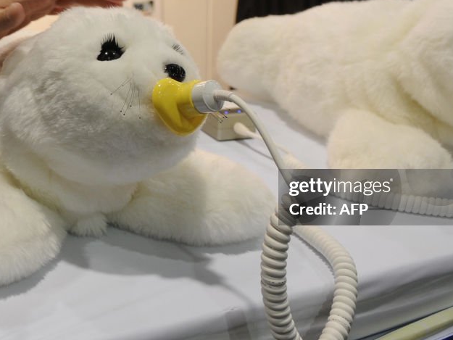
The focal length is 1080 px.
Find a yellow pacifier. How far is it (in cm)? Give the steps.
Location: (181, 103)
Edge pixels: (154, 109), (220, 88)
Apparent span = sqrt((220 - 154)^2 + (109 - 88)^2) = 69 px
Actual span: about 6.6 cm
Depth = focal length * actual span / apparent span = 1080 * 6.6 / 69 = 103.3 cm
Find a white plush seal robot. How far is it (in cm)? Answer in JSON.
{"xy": [77, 156], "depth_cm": 105.0}
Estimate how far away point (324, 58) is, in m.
1.424
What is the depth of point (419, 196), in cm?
122.7
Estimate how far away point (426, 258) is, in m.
1.110
